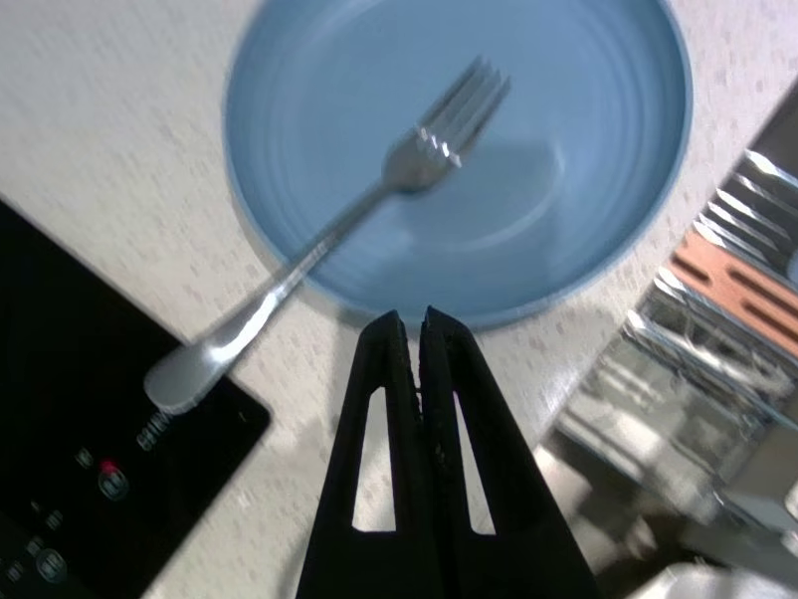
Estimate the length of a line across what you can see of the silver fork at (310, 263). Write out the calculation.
Physical size ≈ 21.3 cm
Edges: (158, 409), (506, 76)
Size in pixels = √((506 - 158)² + (409 - 76)²) = 482 px
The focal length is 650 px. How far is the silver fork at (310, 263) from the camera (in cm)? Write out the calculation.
Depth = focal length × physical size / size in pixels = 650 × 21.3 / 482 = 28.7 cm
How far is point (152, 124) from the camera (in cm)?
31.9
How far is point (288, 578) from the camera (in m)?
0.28
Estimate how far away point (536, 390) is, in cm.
27.3
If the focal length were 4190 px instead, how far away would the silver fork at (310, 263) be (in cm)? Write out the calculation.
Depth = focal length × physical size / size in pixels = 4190 × 21.3 / 482 = 185.2 cm
